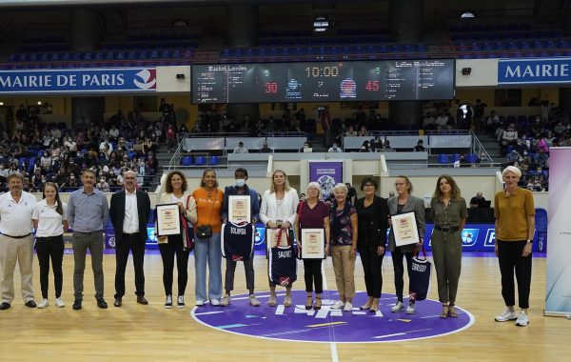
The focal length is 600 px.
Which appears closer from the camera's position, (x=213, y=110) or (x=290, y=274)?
(x=290, y=274)

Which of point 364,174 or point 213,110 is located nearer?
point 364,174

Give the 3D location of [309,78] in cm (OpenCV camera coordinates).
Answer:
(83, -350, 2056)

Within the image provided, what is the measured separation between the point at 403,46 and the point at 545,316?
17267 mm

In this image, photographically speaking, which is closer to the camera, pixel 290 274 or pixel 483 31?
pixel 290 274

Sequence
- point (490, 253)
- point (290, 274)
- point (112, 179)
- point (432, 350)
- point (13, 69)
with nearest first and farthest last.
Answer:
point (432, 350), point (290, 274), point (490, 253), point (112, 179), point (13, 69)

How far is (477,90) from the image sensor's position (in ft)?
87.4

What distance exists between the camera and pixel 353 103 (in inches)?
1037

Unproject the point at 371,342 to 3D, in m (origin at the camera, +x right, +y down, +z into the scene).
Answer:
(0.87, 1.63, 6.07)

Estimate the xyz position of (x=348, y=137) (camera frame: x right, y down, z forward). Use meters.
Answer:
(2.23, -1.52, 21.17)

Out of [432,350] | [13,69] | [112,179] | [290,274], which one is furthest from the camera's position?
[13,69]

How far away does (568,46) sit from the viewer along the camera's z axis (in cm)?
2181

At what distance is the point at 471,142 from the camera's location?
68.9 feet

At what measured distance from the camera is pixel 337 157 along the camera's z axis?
773 inches

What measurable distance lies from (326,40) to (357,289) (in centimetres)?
1858

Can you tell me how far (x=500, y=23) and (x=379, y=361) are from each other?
2517 centimetres

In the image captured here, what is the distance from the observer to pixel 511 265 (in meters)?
6.91

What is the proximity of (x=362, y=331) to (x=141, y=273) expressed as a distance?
3010 mm

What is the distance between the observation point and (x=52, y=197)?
7.55m

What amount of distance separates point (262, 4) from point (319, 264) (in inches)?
693

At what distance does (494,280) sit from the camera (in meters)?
9.84

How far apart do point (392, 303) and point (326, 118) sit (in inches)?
597

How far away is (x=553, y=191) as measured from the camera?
7203mm
